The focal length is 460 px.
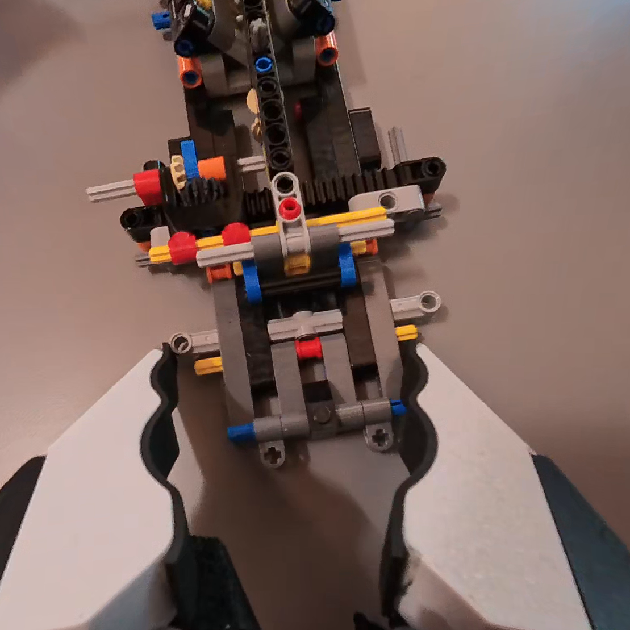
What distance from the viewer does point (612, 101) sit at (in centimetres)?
19.3

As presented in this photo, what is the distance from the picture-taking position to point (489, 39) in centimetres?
20.2

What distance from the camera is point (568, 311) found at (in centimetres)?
16.3

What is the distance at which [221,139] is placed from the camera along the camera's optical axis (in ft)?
0.548

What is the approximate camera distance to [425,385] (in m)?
0.111

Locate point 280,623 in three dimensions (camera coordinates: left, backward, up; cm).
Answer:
(1.1, -12.3, -9.4)

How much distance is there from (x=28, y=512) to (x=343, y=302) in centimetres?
10.5

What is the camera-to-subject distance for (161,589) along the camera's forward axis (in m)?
0.062

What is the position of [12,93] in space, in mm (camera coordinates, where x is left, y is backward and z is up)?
(118, -187, 82)

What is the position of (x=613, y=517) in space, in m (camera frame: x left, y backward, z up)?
(-0.092, -0.139, -0.064)

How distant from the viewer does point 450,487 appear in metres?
0.080

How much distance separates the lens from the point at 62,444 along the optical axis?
8.6cm

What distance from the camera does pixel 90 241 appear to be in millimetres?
166
